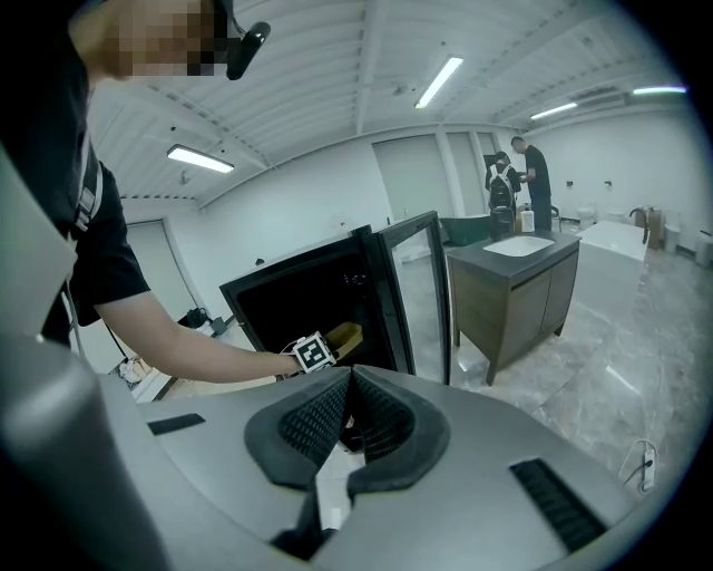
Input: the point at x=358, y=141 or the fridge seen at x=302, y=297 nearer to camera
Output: Pretty sure it's the fridge seen at x=302, y=297.
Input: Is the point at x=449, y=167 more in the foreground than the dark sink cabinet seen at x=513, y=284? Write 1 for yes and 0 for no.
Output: 0
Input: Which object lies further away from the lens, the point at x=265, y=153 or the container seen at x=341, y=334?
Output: The point at x=265, y=153 is more distant.
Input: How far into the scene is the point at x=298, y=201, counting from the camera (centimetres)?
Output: 316.7 centimetres.
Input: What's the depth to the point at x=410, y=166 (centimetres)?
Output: Somewhere near 323.4 centimetres.
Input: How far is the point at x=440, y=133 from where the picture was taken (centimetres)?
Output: Depth: 290.9 centimetres.
